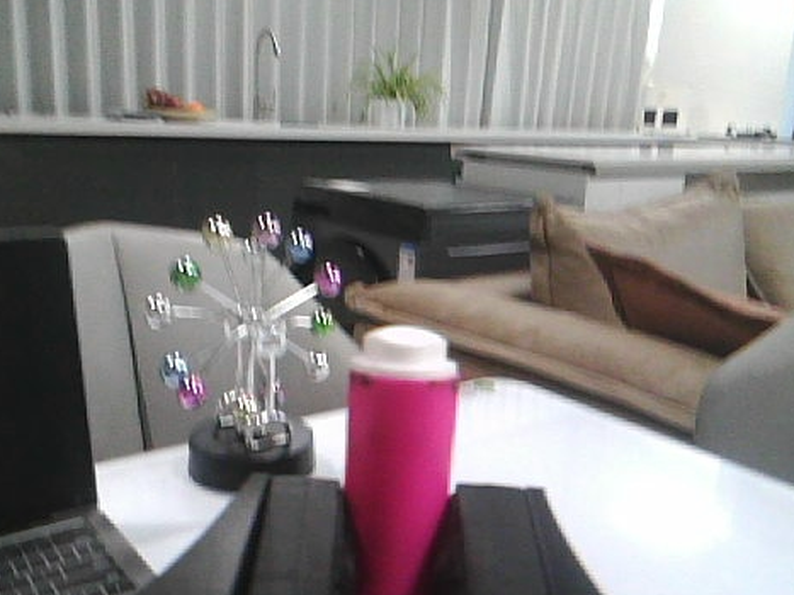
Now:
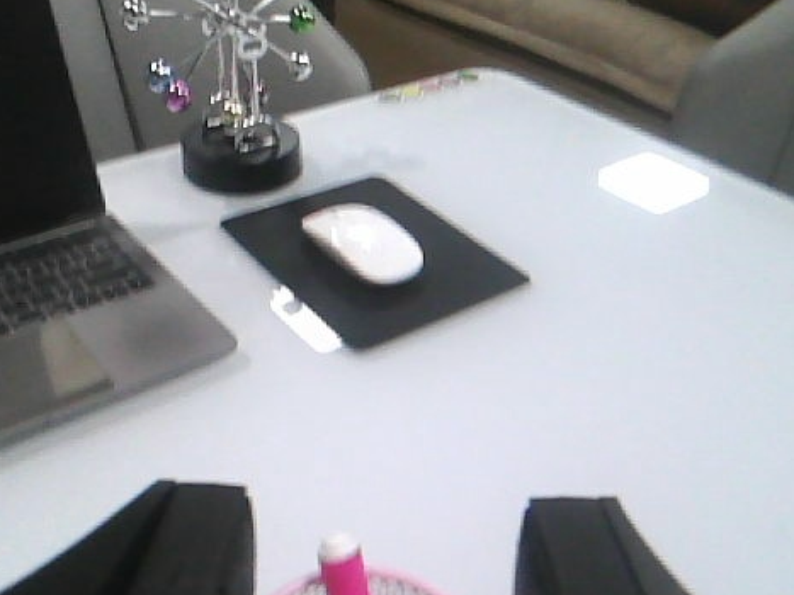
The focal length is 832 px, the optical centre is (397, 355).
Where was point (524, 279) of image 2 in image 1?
hidden
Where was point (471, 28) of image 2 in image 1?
[482, 351]
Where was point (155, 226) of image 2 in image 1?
[148, 527]
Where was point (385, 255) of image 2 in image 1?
hidden
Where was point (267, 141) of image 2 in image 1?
[280, 440]
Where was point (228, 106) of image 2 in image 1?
[242, 404]
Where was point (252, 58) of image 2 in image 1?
[270, 355]
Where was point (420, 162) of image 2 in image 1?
hidden
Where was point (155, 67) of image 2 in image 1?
[171, 359]
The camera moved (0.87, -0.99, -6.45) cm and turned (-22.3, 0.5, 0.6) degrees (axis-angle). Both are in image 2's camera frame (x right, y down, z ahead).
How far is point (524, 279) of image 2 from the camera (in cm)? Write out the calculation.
Same point in image 1: hidden, so can't triangulate
Estimated depth ≈ 63.0 cm
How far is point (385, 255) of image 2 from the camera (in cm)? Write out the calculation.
Same point in image 1: hidden, so can't triangulate
Estimated depth ≈ 61.1 cm
